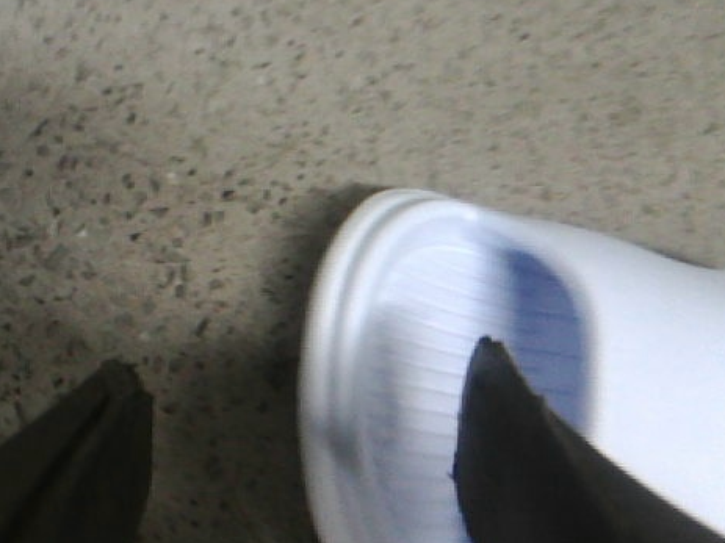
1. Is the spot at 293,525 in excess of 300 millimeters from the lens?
no
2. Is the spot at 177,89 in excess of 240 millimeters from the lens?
no
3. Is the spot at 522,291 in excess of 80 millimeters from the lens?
yes
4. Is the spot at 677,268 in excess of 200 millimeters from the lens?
no
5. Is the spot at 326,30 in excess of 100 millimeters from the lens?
yes
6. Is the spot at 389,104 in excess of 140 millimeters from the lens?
yes
